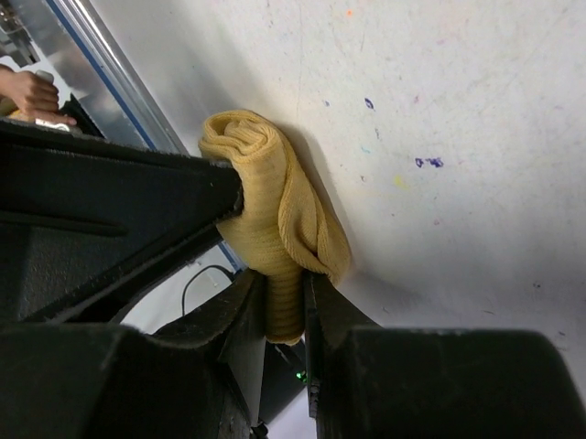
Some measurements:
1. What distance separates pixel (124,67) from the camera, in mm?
209 millimeters
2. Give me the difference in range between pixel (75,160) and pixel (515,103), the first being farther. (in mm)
48 millimeters
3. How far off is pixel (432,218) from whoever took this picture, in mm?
76 millimeters
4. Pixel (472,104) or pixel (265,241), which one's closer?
Pixel (472,104)
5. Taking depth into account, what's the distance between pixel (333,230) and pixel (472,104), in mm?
66 millimeters
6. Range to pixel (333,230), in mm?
114 millimeters
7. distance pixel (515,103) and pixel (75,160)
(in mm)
101 millimeters
